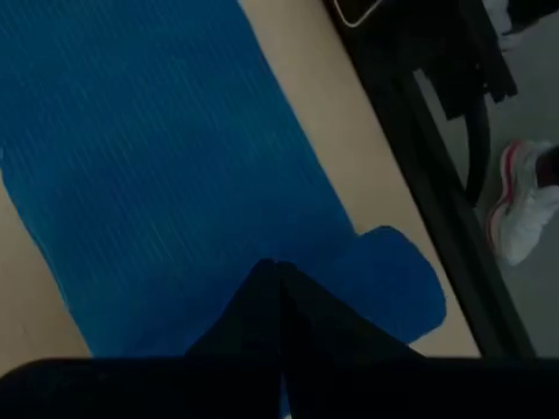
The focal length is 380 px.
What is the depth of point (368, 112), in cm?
13.9
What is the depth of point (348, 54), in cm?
13.9
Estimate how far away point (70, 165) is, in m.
0.126
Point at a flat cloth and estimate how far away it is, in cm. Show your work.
Position in the image: (217, 251)
Endpoints: (34, 238), (287, 104)
Apparent size = sqrt((287 - 34)^2 + (238 - 104)^2) = 286 px
Physical size ≈ 9.8 cm
Distance = focal length * physical size / apparent size = 380 * 9.8 / 286 = 13.0 cm
